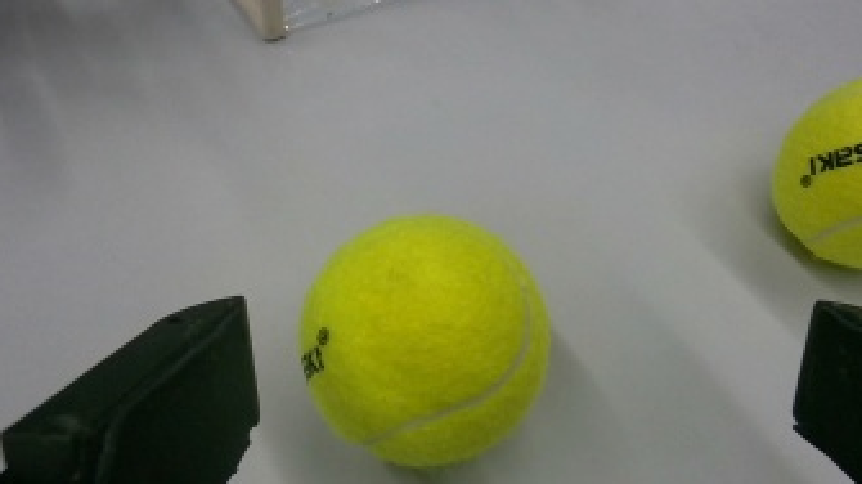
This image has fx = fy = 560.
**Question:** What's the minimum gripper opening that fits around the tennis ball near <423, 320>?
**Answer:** 5.9cm

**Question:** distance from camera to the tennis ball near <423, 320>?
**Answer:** 12.0cm

